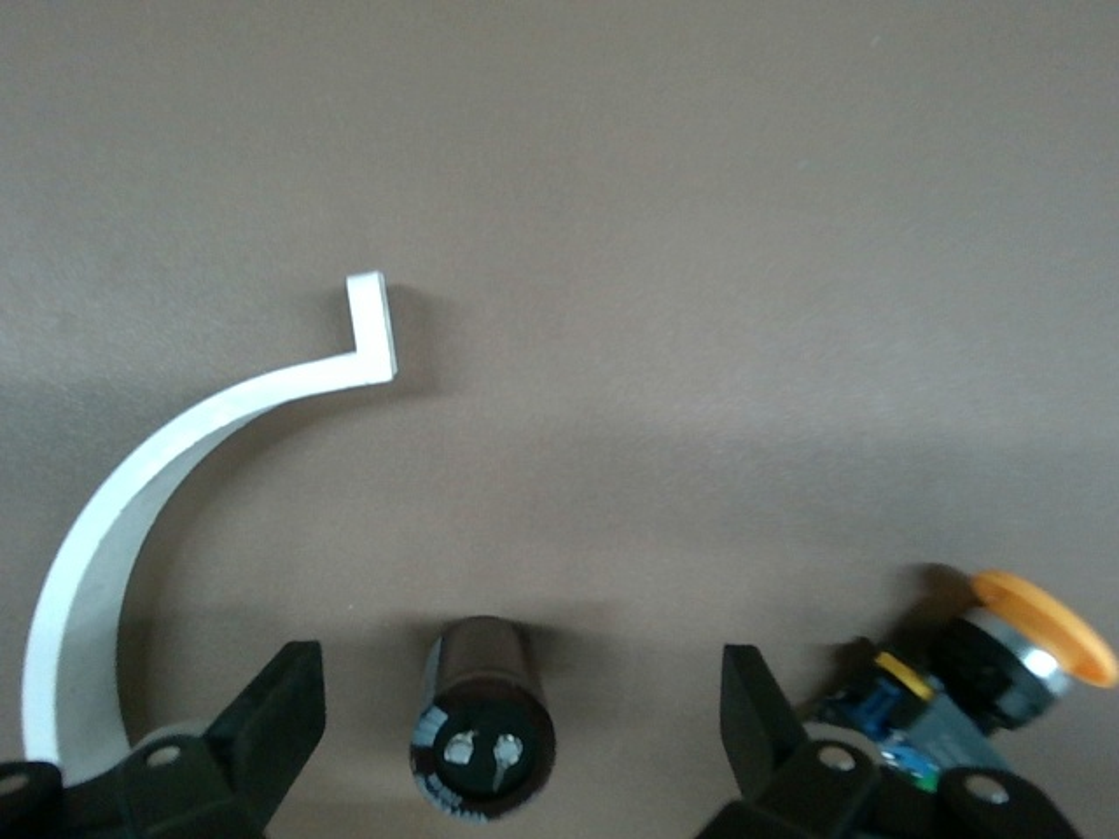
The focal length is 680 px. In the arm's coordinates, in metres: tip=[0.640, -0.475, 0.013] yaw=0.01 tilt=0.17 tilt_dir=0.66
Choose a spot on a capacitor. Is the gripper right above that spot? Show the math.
Capacitor: pixel (481, 721)
Spot straight below the gripper: (522, 683)
Gap right in the picture: about -0.010 m
Gap up in the picture: about 0.004 m
Picture right, in the arm's axes = (cos(yaw), sin(yaw)) = (cos(0.01), sin(0.01)) = (1.000, 0.010)
Picture up, in the arm's axes = (-sin(yaw), cos(yaw)) = (-0.010, 1.000)
Move = gap right * picture right + gap up * picture up = -0.010 * (1.000, 0.010) + 0.004 * (-0.010, 1.000) = (-0.010, 0.004) m
Goal = tip + move = (0.640, -0.475) + (-0.010, 0.004) = (0.630, -0.471) m
Distance to move = sqrt((-0.010)^2 + 0.004^2) = 0.011 m
Lined up (within 0.02 m)? 0.011 < 0.02, so yes
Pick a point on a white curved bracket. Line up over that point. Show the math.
White curved bracket: pixel (168, 474)
Spot straight below the gripper: (522, 683)
Gap right in the picture: about -0.079 m
Gap up in the picture: about 0.052 m
Picture right, in the arm's axes = (cos(yaw), sin(yaw)) = (cos(0.01), sin(0.01)) = (1.000, 0.010)
Picture up, in the arm's axes = (-sin(yaw), cos(yaw)) = (-0.010, 1.000)
Move = gap right * picture right + gap up * picture up = -0.079 * (1.000, 0.010) + 0.052 * (-0.010, 1.000) = (-0.080, 0.051) m
Goal = tip + move = (0.640, -0.475) + (-0.080, 0.051) = (0.560, -0.424) m
Distance to move = sqrt((-0.080)^2 + 0.051^2) = 0.095 m
Already lined up (within 0.02 m)? 0.095 >= 0.02, so no
